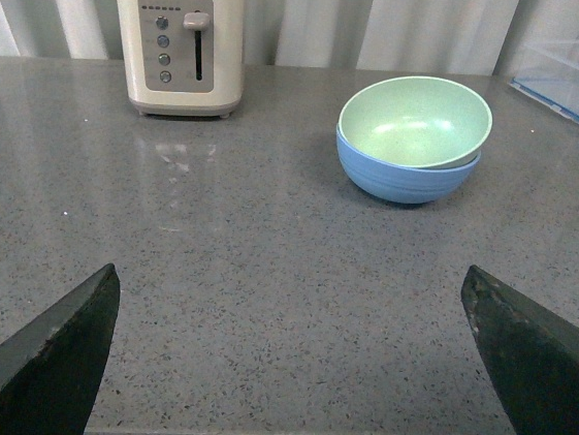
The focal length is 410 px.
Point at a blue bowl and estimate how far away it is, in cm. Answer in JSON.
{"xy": [387, 181], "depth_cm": 36.1}
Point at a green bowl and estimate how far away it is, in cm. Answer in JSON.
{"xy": [415, 122], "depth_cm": 43.9}
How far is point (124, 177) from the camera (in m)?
0.42
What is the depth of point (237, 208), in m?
0.38
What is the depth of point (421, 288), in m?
0.30
